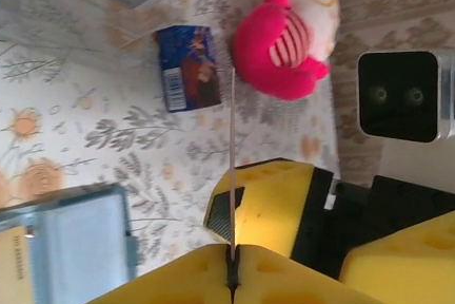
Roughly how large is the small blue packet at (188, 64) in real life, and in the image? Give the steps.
True size ~ 7.2 cm
Endpoints: (183, 25), (194, 109)
Size in pixels = sqrt((194 - 183)**2 + (109 - 25)**2) = 85 px
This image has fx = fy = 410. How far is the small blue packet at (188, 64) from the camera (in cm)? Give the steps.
Distance = focal length * true size / size in pixels = 410 * 7.2 / 85 = 34.7 cm
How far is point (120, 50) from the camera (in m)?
0.325
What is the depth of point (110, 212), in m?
0.286
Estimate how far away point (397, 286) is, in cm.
10.8
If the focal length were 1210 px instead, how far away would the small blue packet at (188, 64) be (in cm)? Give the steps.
Distance = focal length * true size / size in pixels = 1210 * 7.2 / 85 = 102.5 cm
